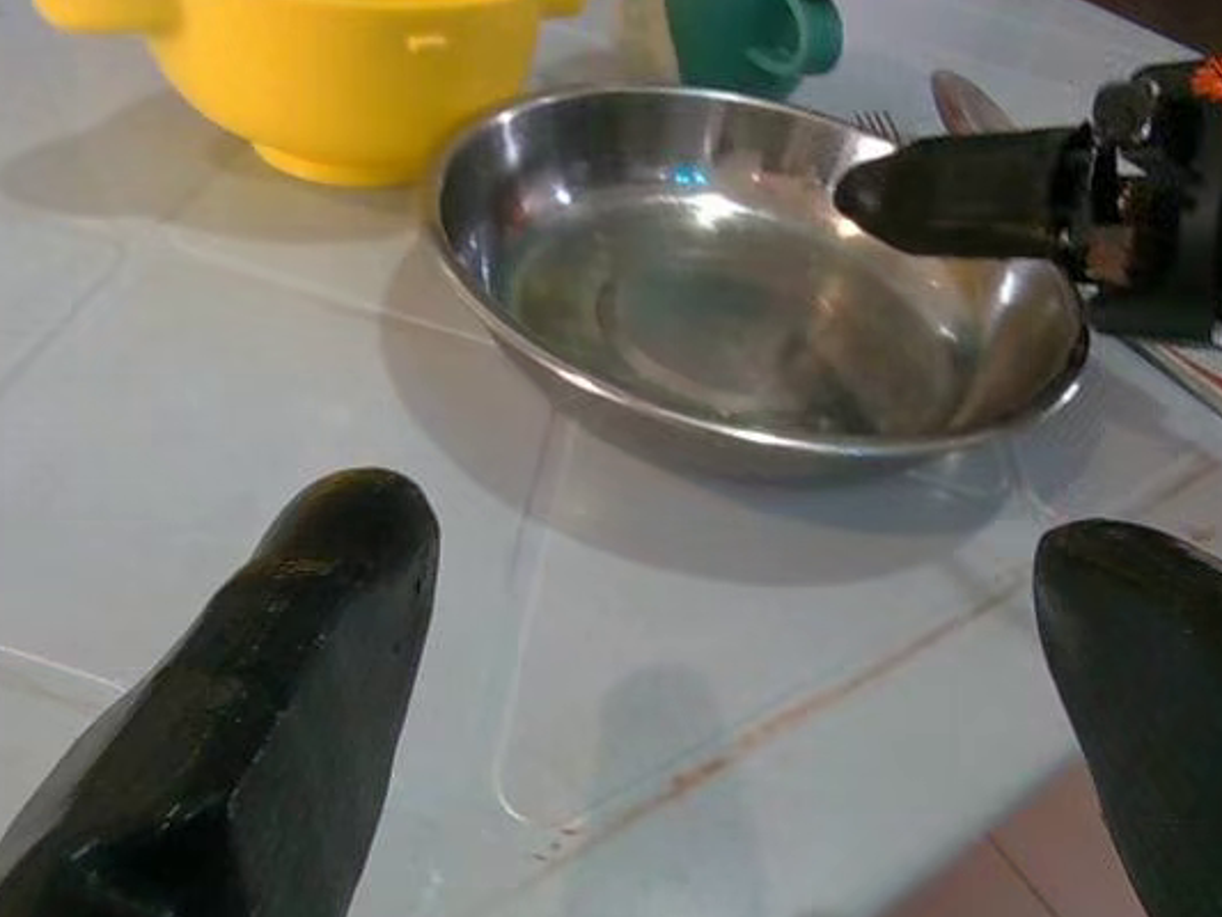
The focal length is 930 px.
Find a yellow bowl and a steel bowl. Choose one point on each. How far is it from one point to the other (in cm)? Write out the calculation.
Yellow bowl: at (340, 49), depth: about 22.1 cm
Steel bowl: at (647, 241), depth: about 26.9 cm
Difference in the image plane: about 8.0 cm
Depth difference = 26.9 - 22.1 = 4.8 cm
Total distance = sqrt(difference in the image plane^2 + depth difference^2) = sqrt(8.0^2 + 4.8^2) = 9.3 cm
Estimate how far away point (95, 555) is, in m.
0.169
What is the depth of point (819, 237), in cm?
28.2
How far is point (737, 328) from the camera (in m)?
0.254
